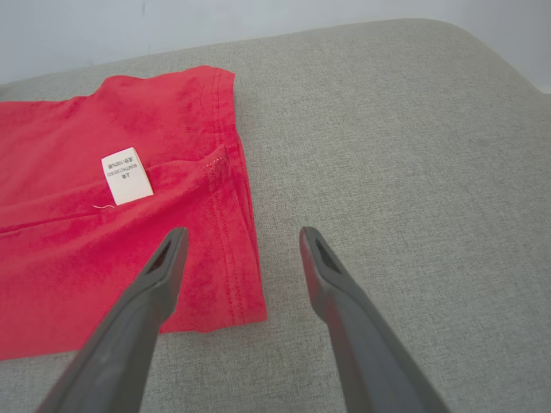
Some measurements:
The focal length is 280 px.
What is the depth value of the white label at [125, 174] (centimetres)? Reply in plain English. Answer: Somewhere near 17.0 cm.
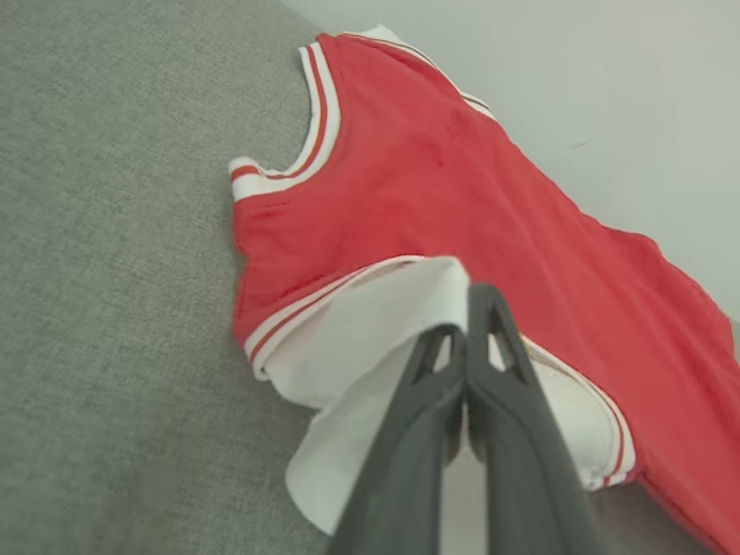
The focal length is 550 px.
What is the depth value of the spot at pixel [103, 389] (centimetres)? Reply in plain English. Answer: Somewhere near 16.1 cm.
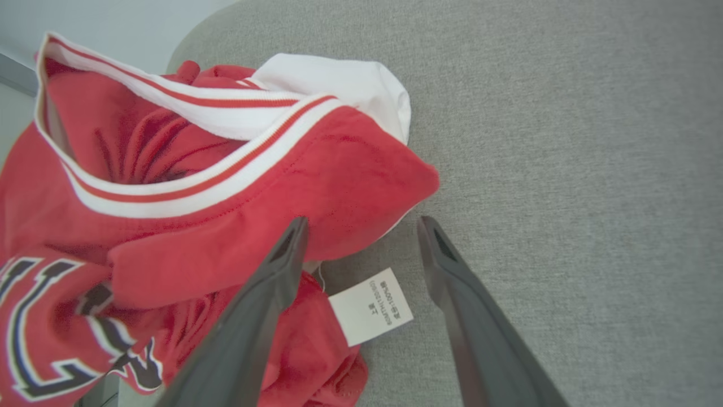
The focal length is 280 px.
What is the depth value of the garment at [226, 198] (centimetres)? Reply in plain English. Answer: Somewhere near 11.0 cm.
